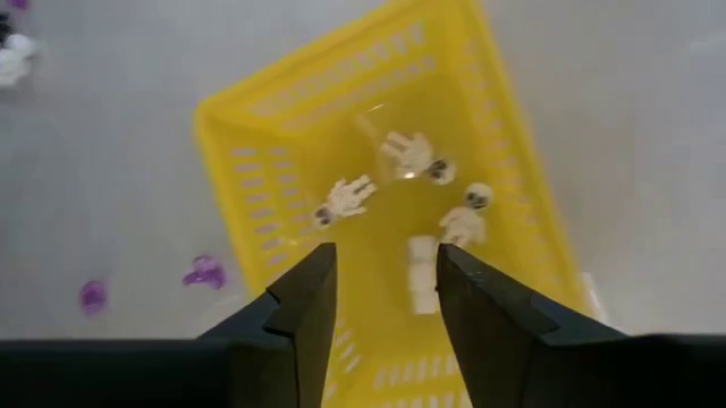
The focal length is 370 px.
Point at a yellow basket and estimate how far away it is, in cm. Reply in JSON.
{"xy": [402, 74], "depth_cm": 15.4}
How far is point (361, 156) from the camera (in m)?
0.178
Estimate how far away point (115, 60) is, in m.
0.229
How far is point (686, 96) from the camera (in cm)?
14.2
